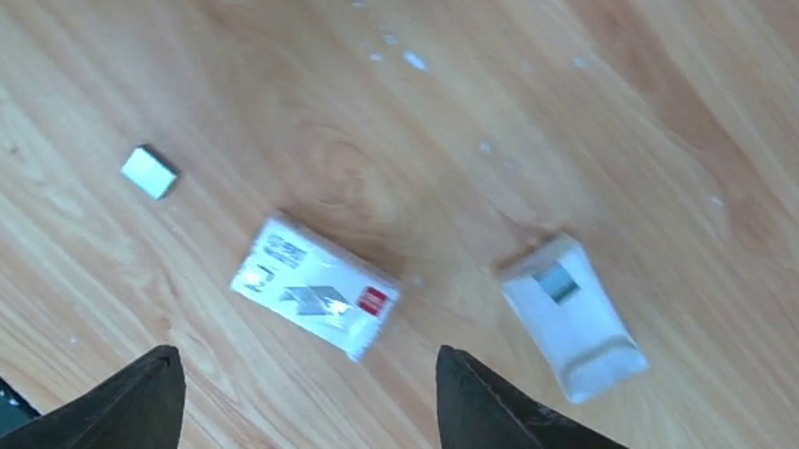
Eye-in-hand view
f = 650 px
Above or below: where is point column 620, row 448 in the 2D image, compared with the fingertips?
below

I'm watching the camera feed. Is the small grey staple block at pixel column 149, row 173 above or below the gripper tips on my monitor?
above

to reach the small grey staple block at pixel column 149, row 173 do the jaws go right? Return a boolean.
false

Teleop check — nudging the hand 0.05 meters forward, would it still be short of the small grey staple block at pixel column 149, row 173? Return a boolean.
true

